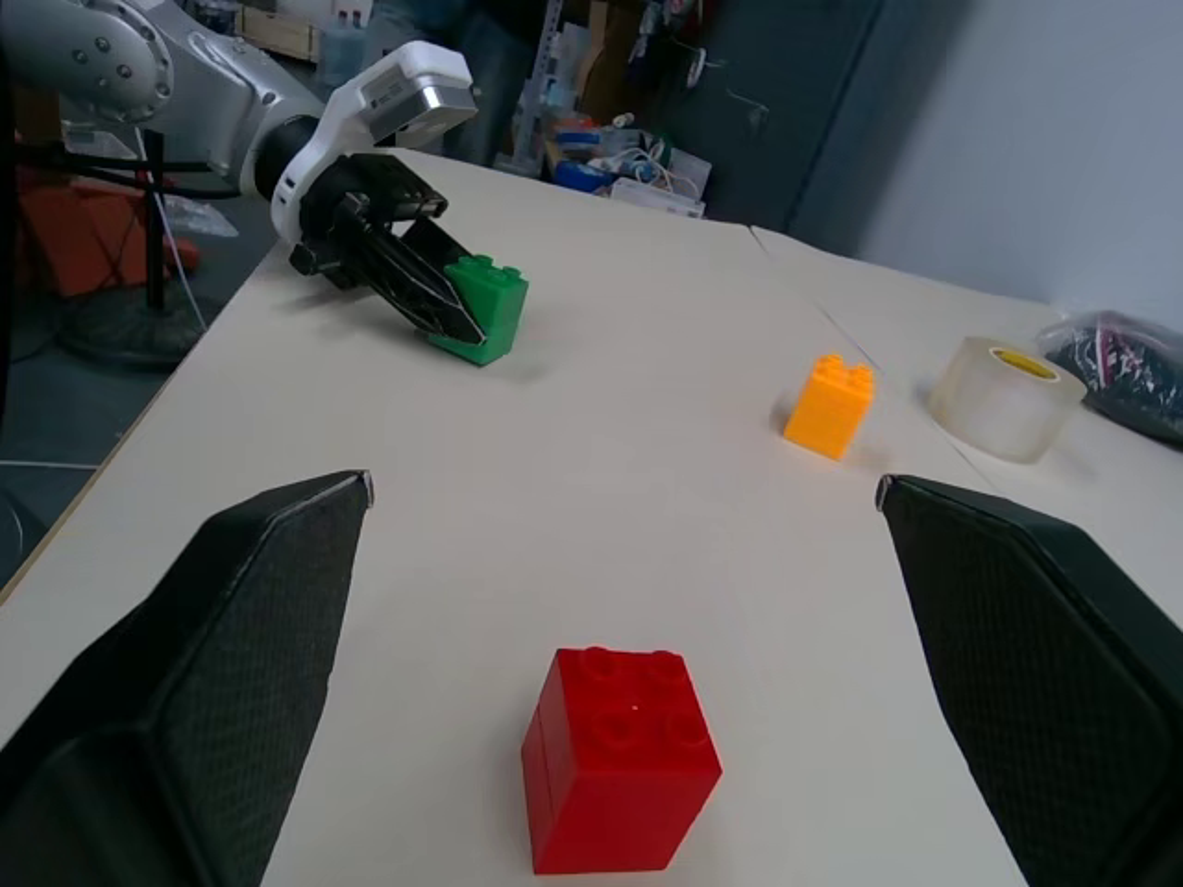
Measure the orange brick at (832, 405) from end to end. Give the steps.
Real span ≈ 4.7 cm
Edges: (811, 449), (851, 367)
Span in the image = sqrt((851 - 811)^2 + (449 - 367)^2) = 91 px
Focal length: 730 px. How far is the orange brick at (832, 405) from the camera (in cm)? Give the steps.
Depth = focal length * real span / span in the image = 730 * 4.7 / 91 = 37.7 cm
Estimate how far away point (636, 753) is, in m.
0.145
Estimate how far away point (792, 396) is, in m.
0.418
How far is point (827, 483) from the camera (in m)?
0.339
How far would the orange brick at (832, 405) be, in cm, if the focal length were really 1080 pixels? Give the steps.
Depth = focal length * real span / span in the image = 1080 * 4.7 / 91 = 55.8 cm
